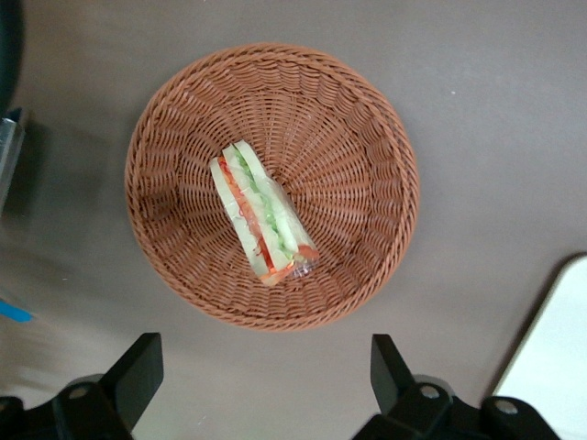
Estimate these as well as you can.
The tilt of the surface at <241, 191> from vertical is 41 degrees.
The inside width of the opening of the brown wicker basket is 27.3 cm.
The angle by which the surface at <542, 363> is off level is 2 degrees.
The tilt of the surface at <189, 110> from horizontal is 61 degrees.
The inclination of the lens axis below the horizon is 72 degrees.
